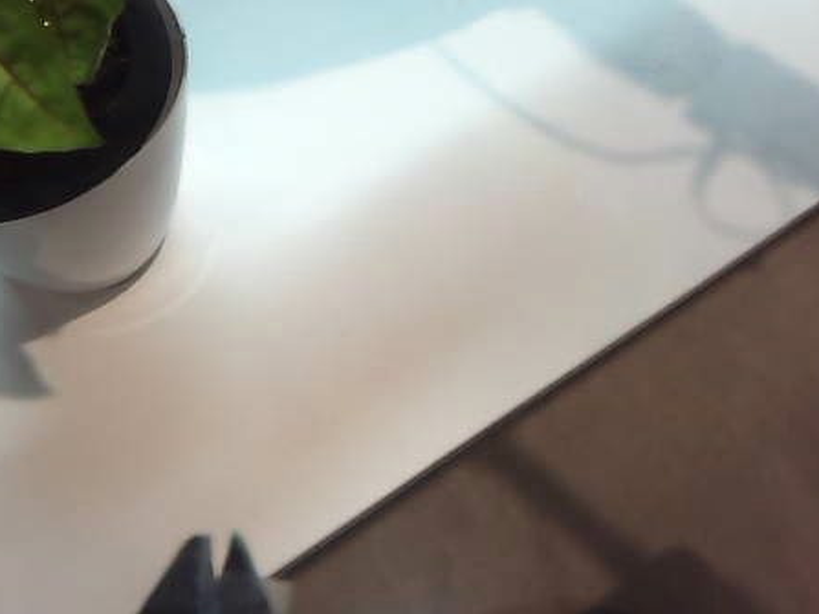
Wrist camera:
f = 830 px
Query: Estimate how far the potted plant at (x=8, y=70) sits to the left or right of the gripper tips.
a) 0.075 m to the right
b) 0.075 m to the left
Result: b
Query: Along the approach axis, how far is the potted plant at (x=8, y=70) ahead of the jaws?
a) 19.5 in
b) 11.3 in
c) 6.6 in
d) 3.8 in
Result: c
